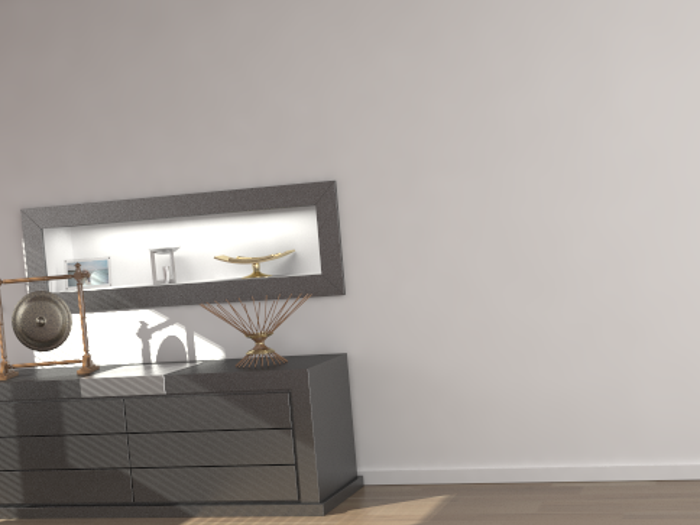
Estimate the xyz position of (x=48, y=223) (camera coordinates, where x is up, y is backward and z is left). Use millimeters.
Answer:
(184, -6156, 1436)

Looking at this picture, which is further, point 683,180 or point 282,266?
point 282,266

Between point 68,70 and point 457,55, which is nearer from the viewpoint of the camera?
point 457,55

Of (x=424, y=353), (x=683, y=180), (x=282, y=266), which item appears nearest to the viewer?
(x=683, y=180)

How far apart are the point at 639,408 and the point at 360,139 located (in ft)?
5.48

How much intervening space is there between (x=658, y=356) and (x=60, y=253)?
2.92 metres

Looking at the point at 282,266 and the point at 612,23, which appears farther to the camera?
the point at 282,266

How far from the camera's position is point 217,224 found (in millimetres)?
6172

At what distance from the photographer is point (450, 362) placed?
220 inches

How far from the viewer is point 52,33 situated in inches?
240

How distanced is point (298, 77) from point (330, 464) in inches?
67.6

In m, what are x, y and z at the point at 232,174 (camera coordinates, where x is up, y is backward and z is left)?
(0.40, -5.86, 0.53)

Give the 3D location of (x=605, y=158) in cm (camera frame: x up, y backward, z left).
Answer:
(43, -532, -106)

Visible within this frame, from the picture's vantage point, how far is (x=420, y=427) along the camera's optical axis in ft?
18.5

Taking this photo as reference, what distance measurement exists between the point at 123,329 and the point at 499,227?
6.14ft

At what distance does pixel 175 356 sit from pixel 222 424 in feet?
2.51

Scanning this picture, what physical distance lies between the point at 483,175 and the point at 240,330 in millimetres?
1230

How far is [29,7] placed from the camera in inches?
242

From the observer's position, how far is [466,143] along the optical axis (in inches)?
217

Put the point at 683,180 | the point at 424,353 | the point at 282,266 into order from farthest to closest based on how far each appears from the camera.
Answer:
the point at 282,266 → the point at 424,353 → the point at 683,180

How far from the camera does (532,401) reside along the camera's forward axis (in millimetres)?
5482

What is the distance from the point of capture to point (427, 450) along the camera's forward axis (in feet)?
18.5

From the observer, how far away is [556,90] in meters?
5.37
